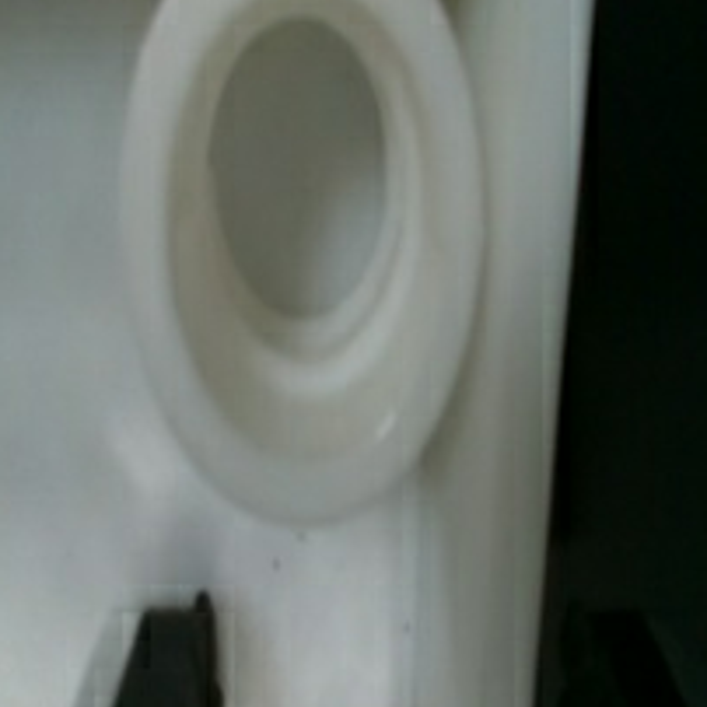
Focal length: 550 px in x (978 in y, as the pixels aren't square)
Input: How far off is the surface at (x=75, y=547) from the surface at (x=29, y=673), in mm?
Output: It comes to 14 millimetres.
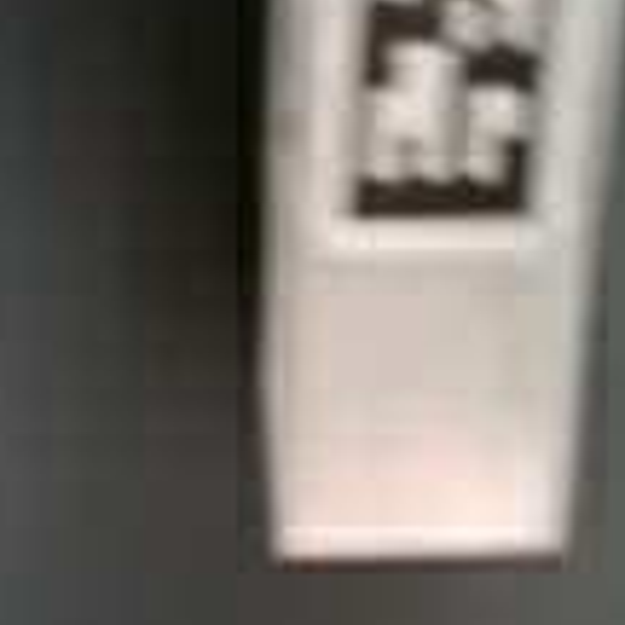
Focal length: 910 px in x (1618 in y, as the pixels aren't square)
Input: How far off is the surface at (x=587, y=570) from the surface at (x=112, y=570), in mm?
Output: It comes to 71 millimetres.
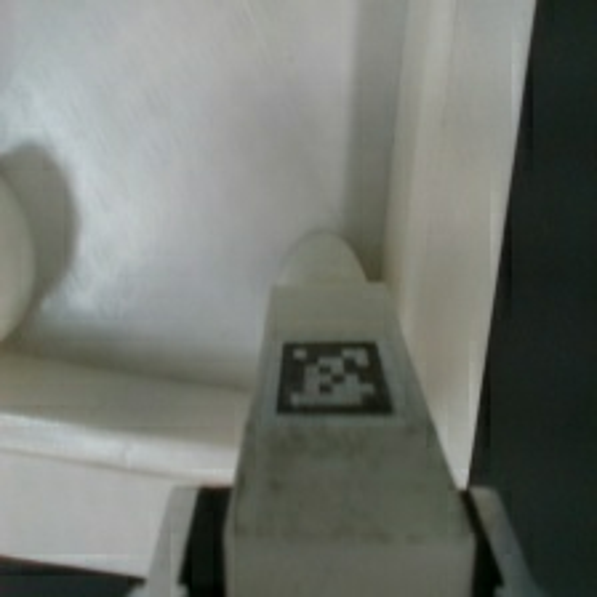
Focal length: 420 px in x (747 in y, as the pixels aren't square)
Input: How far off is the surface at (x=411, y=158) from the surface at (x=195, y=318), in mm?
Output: It comes to 78 millimetres.
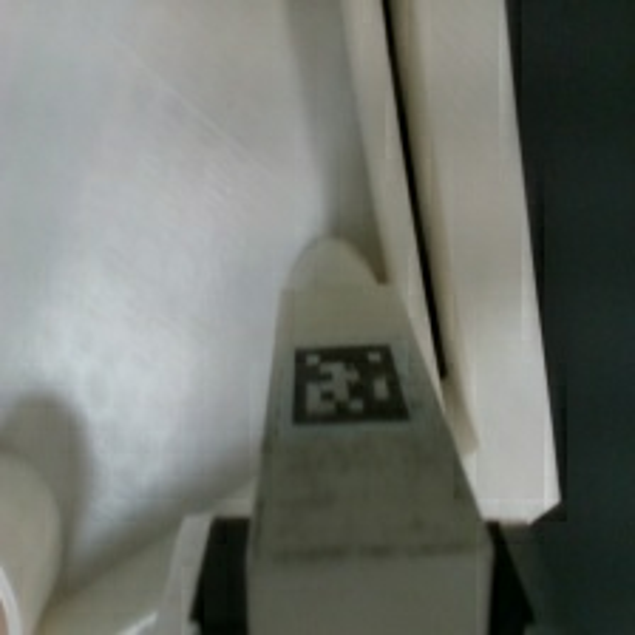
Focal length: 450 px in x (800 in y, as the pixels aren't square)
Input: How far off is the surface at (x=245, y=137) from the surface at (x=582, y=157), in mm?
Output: It comes to 104 millimetres.
